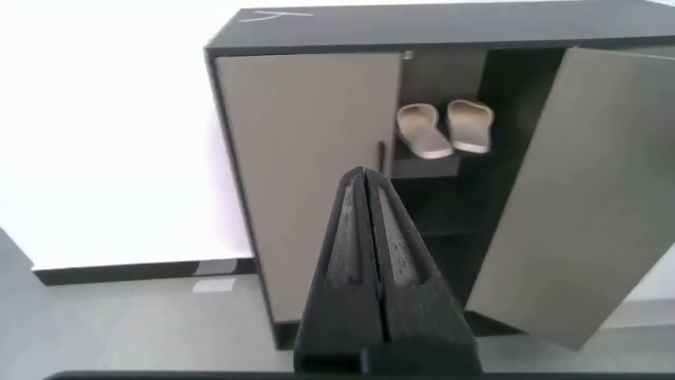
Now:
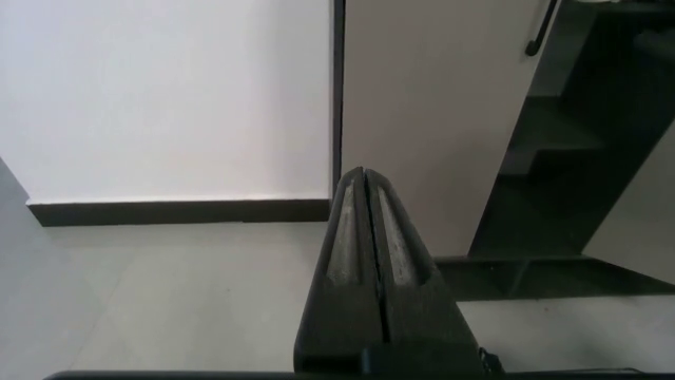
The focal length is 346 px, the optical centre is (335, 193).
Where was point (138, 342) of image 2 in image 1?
out of view
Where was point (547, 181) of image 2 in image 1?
[450, 243]
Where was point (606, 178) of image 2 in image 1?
[474, 257]
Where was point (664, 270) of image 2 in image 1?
[519, 322]
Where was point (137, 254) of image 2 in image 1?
[124, 308]
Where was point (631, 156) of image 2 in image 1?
[483, 246]
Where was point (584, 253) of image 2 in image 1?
[467, 307]
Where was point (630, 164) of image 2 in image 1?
[483, 251]
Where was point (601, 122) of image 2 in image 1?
[472, 213]
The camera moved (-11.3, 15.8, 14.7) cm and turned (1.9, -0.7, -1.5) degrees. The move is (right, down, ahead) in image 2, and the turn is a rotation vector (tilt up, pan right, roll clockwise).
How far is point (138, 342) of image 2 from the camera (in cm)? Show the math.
Match in image 1: out of view, so can't triangulate
Depth: about 48.8 cm
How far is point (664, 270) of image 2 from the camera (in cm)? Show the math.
Match in image 1: (519, 322)
Lens distortion: small
With the camera's turn undone = (519, 322) rotated by (-1.9, 0.7, 1.5) degrees = (523, 341)
Parallax in x = 523 - 664 = -141 px
Pixels from centre = 523 - 335 = 188 px
Depth = (focal length * move right - pixels from centre * move ahead) / parallax = (346 * (-11.3) - 188 * 14.7) / (-141) = (-3909.8 - 2763.6) / (-141) = -6673.4 / (-141) = 47.3 cm
